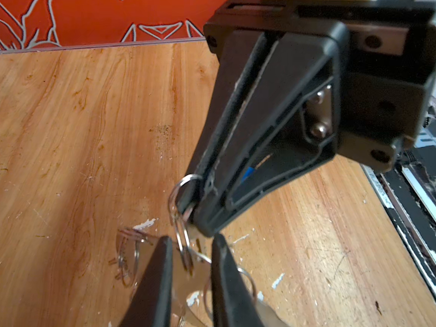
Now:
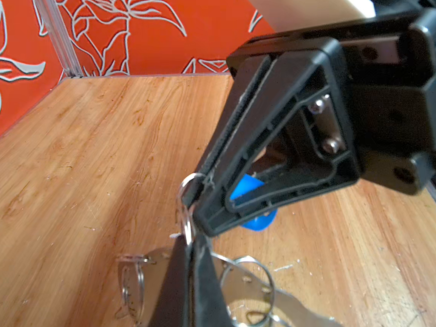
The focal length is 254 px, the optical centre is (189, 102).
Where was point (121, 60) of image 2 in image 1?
[47, 28]
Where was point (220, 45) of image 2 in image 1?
[162, 9]
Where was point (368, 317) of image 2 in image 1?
[309, 266]
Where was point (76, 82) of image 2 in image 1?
out of view
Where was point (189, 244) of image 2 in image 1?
on the gripper
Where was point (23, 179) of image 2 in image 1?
out of view
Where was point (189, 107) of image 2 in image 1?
[136, 84]
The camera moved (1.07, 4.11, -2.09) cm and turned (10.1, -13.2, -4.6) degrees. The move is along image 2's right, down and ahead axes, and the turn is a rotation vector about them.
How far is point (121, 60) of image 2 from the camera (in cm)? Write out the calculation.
Match in image 1: (47, 28)
Lens distortion: small, but non-square pixels can throw off triangulation
Estimated depth ≈ 73.9 cm
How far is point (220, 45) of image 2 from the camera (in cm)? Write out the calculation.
Match in image 1: (162, 9)
Lens distortion: small, but non-square pixels can throw off triangulation
Estimated depth ≈ 66.3 cm
